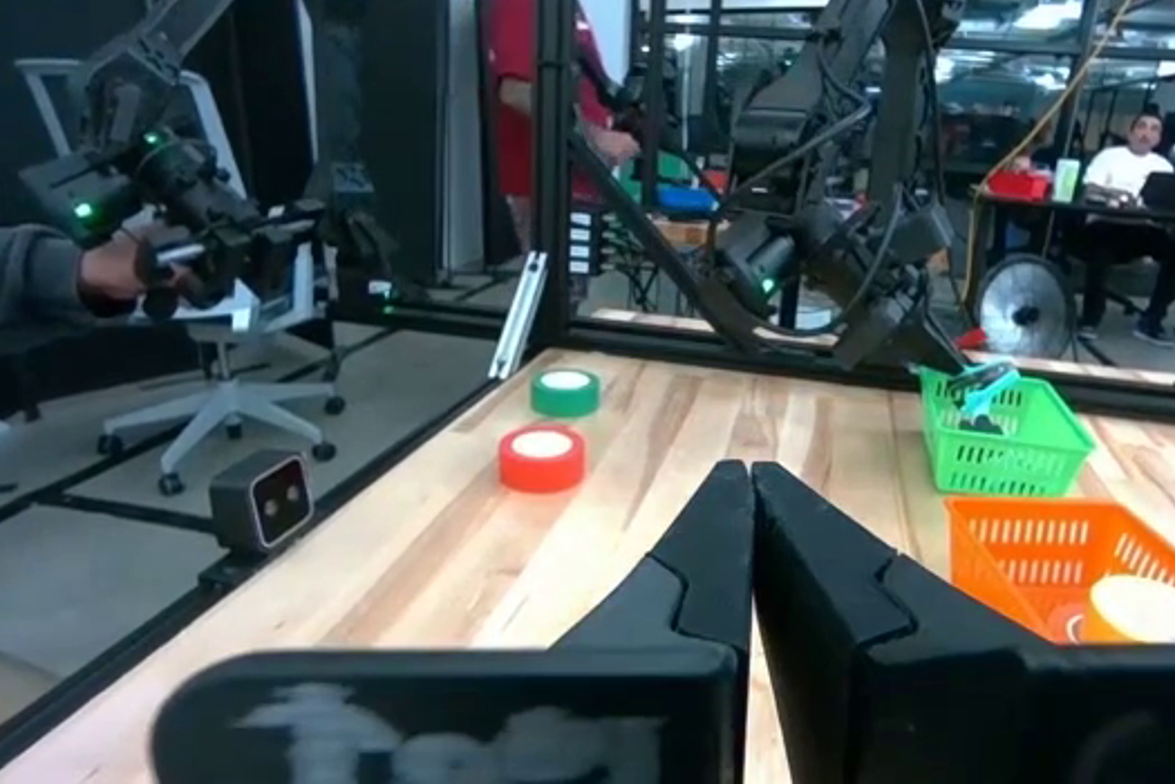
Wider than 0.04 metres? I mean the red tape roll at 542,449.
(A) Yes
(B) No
A
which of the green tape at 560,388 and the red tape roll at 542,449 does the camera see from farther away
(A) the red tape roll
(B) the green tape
B
